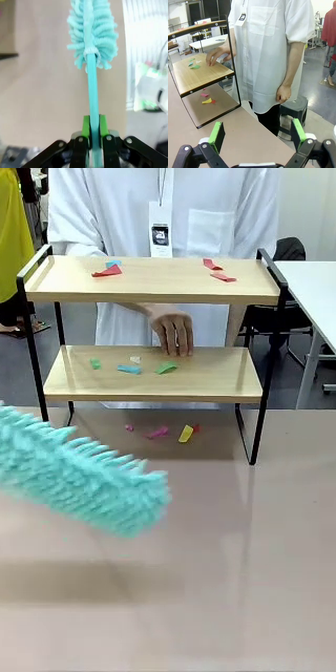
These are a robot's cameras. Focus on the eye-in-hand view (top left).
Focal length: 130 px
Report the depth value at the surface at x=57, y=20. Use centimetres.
The camera is 40.3 centimetres from the surface at x=57, y=20.
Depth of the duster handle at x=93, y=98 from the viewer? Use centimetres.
Estimated at 12.9 centimetres.
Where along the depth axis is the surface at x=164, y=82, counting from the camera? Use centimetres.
The camera is 44.8 centimetres from the surface at x=164, y=82.
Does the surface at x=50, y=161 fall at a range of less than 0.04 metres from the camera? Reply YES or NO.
NO
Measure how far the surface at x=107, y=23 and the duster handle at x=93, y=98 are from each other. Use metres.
It comes to 0.083 metres.
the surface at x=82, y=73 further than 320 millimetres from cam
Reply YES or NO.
YES
